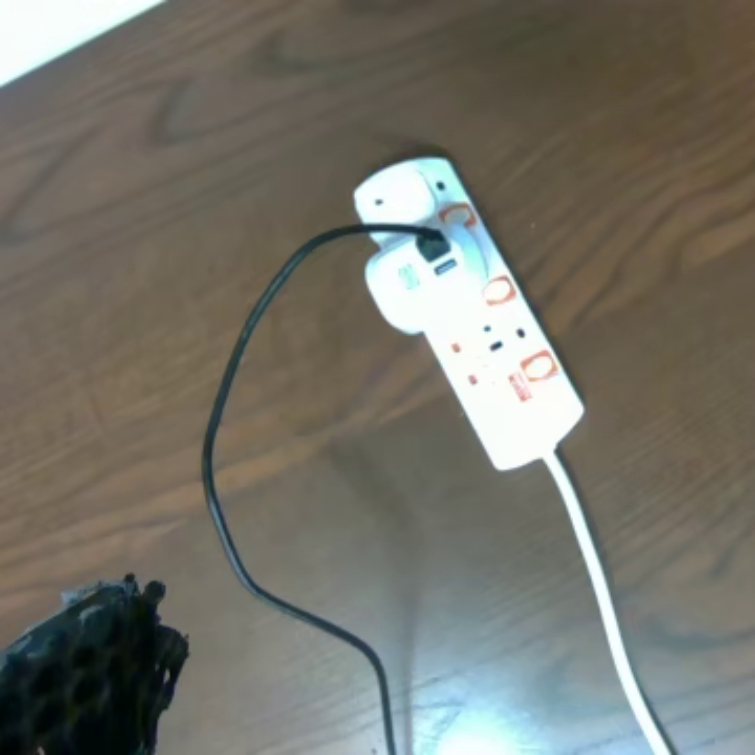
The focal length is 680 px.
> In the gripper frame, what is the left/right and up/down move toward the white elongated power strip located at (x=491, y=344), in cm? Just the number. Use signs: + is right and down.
[0.9, 8.7]
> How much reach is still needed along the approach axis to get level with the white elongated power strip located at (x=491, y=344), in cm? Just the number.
31.8
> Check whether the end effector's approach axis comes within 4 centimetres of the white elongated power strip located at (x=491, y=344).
nope
